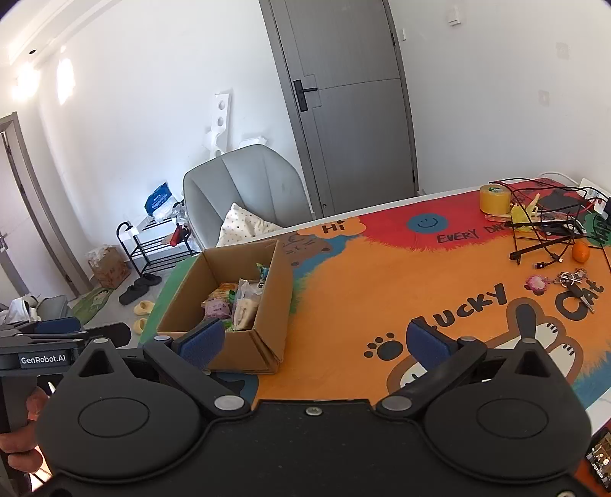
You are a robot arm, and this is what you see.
Camera-to-point x=189, y=160 range? [cm] Answer in JSON.
=> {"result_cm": 192}
Camera distance of point x=245, y=152? [cm] Answer in JSON.
=> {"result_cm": 107}
Depth reading at point x=340, y=228? [cm] Answer in JSON.
=> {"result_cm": 66}
